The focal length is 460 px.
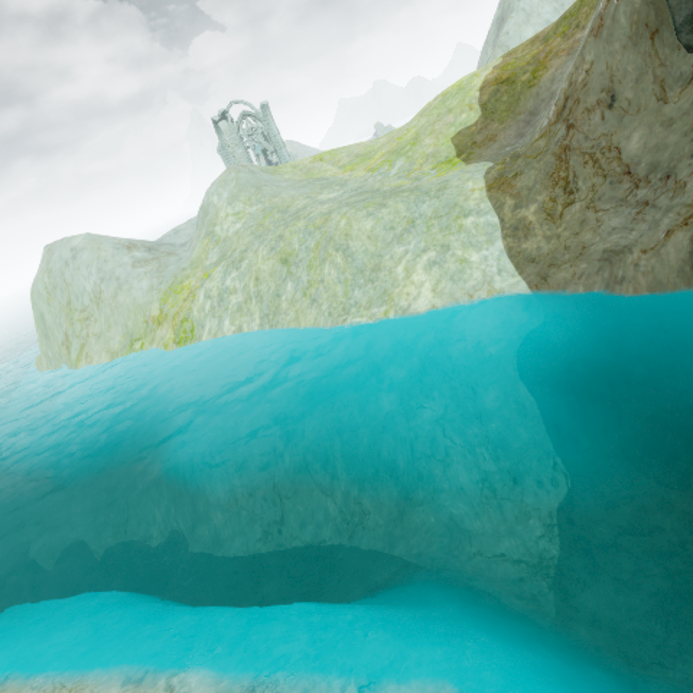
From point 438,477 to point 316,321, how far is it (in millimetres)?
8789

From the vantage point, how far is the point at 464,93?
87.5 feet

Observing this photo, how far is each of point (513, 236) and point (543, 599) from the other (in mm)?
11368

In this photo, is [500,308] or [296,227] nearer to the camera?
[500,308]

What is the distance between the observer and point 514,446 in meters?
14.5

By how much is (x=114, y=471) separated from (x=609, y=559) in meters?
24.6

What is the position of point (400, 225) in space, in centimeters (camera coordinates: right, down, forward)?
(233, -533, 1998)

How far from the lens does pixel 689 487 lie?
41.1 ft

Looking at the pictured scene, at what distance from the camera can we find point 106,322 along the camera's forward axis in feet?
105

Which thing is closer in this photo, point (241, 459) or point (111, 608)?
point (111, 608)

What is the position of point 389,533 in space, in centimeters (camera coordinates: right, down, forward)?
(136, 610, 1583)

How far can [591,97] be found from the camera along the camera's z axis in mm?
15768

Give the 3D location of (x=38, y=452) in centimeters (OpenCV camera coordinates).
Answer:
(-2058, 696, 3051)

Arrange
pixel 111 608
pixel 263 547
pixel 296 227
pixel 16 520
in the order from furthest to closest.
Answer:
1. pixel 16 520
2. pixel 296 227
3. pixel 263 547
4. pixel 111 608

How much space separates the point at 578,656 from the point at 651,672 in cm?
148

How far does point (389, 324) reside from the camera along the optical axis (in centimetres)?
1819

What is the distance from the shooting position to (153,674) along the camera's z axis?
28.4 ft

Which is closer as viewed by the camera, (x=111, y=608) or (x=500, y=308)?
(x=111, y=608)

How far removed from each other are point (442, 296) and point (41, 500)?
93.3 ft

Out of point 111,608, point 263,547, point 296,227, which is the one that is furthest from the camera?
point 296,227

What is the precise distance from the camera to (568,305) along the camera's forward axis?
47.6 ft

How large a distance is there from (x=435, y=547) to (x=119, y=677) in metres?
8.54

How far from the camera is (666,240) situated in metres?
12.5
